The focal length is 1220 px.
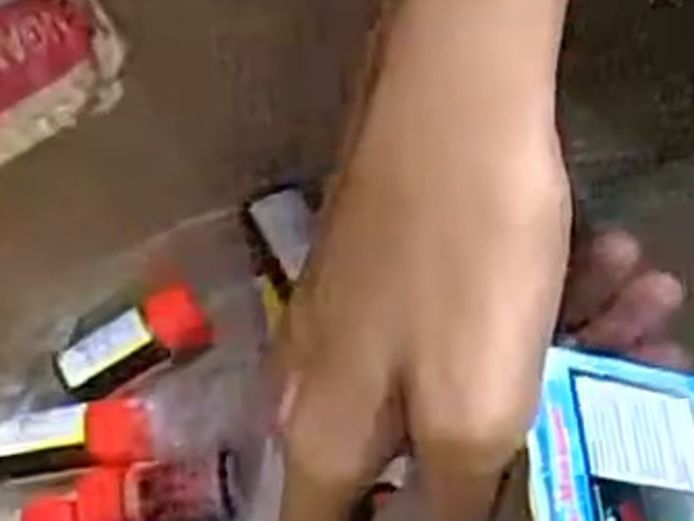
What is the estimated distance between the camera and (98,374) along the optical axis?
440 millimetres

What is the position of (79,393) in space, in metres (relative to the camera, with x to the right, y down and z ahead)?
(-0.093, 0.047, 0.438)

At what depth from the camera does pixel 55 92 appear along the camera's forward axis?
30.8cm

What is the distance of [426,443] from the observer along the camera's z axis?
222 millimetres

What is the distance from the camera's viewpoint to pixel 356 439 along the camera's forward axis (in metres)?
0.232

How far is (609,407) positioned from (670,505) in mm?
22

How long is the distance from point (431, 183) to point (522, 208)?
0.69 inches

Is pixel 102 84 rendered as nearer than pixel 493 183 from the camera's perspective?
No

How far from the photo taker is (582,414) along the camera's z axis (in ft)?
0.774

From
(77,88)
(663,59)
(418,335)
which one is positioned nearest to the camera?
(418,335)

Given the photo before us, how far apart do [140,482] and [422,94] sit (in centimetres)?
23.0

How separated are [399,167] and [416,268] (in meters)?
0.019

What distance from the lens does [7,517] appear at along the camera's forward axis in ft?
1.453

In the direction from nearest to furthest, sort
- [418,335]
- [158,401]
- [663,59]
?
[418,335]
[663,59]
[158,401]

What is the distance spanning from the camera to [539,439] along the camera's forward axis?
0.744ft

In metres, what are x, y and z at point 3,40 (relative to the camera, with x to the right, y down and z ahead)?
(-0.085, -0.054, 0.311)

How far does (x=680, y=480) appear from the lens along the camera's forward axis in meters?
0.234

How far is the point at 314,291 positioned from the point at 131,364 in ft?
0.702

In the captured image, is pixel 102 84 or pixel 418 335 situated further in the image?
pixel 102 84

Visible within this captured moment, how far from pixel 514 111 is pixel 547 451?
0.209 ft

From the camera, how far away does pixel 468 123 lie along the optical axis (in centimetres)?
22.3

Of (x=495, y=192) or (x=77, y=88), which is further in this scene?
(x=77, y=88)

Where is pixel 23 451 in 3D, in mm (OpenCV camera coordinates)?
(-109, 65, 424)
